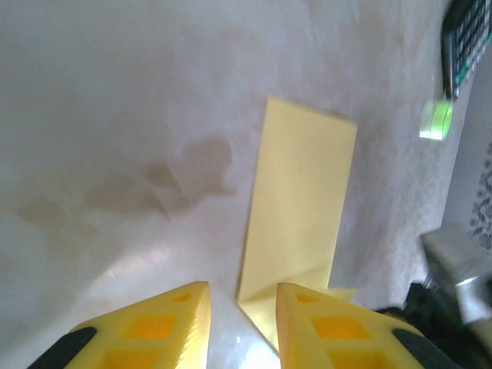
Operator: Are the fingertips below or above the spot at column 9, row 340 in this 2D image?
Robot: Above
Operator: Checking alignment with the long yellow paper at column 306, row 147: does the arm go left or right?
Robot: Right
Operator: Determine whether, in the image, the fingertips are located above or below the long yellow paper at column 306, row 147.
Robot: Below
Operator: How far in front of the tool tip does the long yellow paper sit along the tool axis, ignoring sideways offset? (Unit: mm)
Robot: 92 mm
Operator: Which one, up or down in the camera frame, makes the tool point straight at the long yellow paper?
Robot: Up
